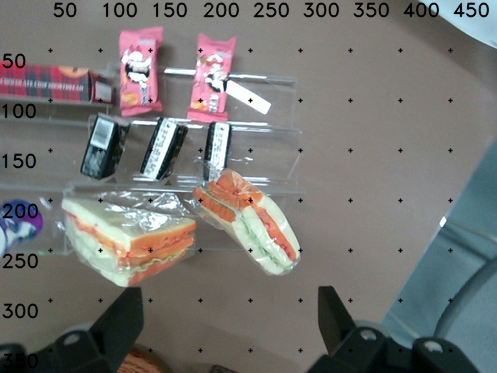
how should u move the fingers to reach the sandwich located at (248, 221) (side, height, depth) 0.006 meters to the right, 0.008 meters up and 0.115 meters forward
